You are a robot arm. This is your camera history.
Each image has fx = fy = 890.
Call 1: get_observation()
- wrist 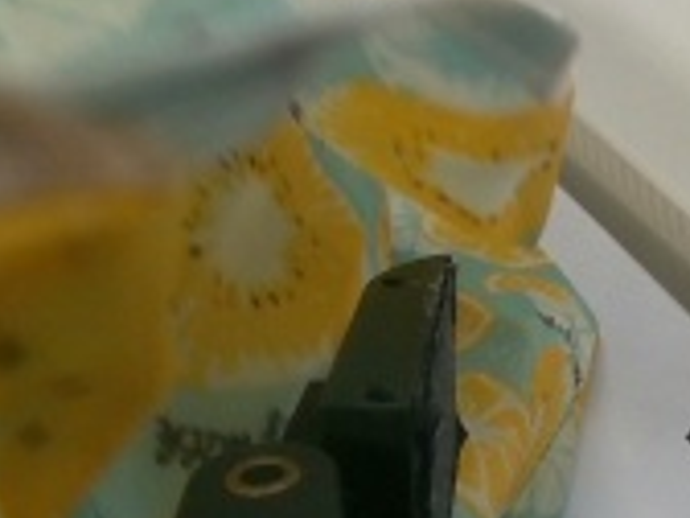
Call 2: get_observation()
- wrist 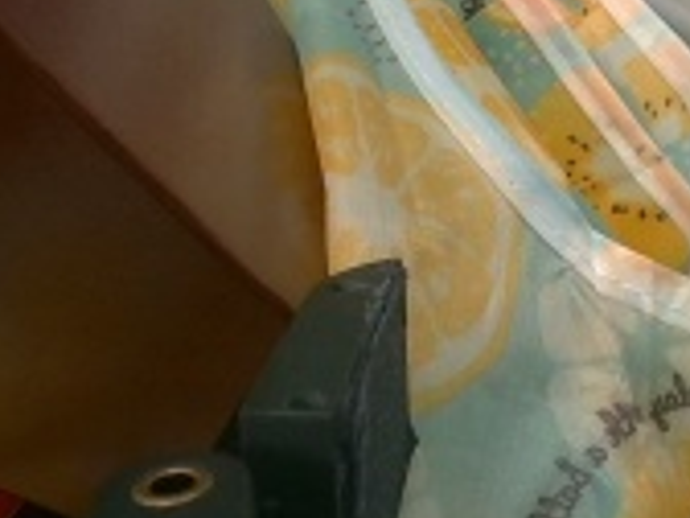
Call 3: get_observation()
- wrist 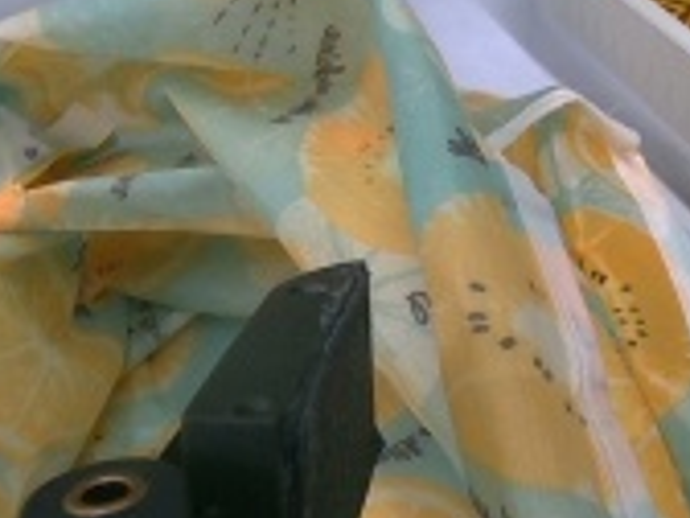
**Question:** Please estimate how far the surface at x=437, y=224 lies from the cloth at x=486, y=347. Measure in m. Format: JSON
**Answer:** {"value_m": 0.020}

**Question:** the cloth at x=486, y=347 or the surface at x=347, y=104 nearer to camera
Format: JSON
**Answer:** {"value": "cloth at x=486, y=347"}

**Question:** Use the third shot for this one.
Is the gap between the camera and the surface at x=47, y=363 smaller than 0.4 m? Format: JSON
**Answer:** {"value": true}

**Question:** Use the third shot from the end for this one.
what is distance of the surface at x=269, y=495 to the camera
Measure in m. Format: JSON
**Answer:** {"value_m": 0.072}

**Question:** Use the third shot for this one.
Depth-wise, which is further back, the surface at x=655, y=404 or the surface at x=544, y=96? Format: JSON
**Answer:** {"value": "surface at x=544, y=96"}

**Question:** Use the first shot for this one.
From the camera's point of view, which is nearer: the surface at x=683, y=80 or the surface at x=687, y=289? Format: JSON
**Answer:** {"value": "surface at x=687, y=289"}

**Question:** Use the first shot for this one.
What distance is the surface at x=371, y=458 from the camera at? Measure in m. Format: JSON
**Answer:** {"value_m": 0.076}

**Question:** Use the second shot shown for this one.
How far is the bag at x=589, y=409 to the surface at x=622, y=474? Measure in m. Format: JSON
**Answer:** {"value_m": 0.011}

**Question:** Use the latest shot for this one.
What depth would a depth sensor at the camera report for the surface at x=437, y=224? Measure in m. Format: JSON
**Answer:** {"value_m": 0.117}

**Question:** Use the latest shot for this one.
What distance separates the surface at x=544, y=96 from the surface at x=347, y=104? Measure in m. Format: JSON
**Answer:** {"value_m": 0.041}

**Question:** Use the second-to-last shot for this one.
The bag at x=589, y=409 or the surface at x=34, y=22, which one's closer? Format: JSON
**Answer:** {"value": "surface at x=34, y=22"}

